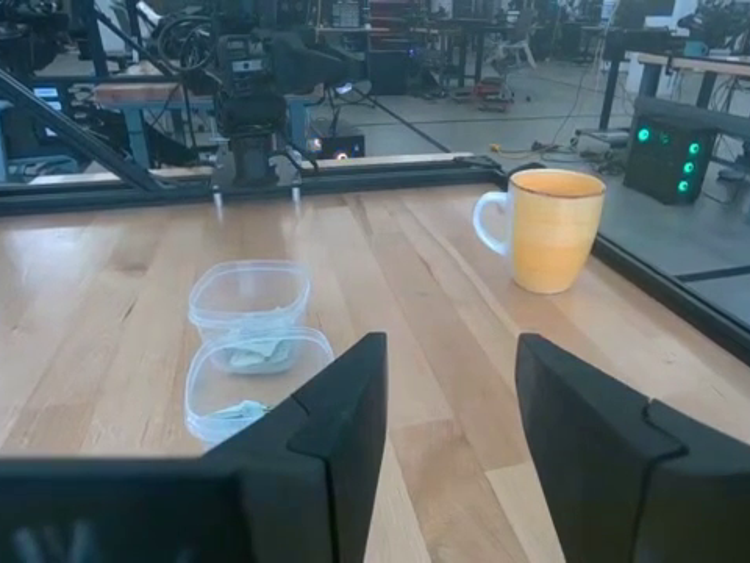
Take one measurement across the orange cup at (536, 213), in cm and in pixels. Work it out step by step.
Actual size ≈ 11.9 cm
Edge pixels: (519, 283), (548, 170)
Size in pixels = √((548 − 519)² + (283 − 170)²) = 117 px
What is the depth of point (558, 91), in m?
5.018
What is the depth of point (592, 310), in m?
0.477
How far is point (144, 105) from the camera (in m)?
1.996
